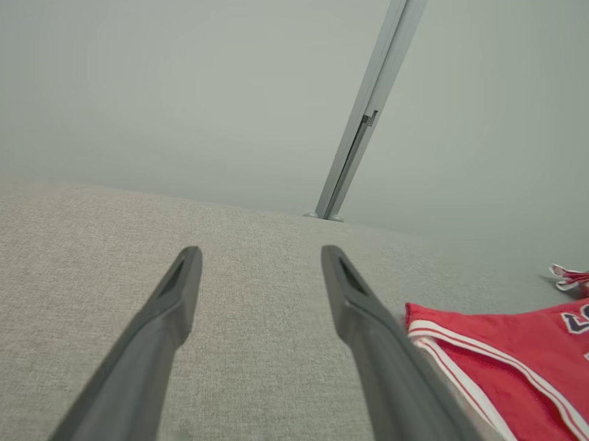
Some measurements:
(1) At what distance from the camera does point (583, 139) appear in cm?
Solution: 76.3
(2) I want to know how far point (415, 168) is from the camera. [cm]
Solution: 73.5
(3) In three-dimensional space, how far apart are point (415, 168) and point (480, 301) in cm?
Solution: 44.9
(4) From the camera's point of view, is point (480, 301) or point (462, 233) farther away?
Solution: point (462, 233)
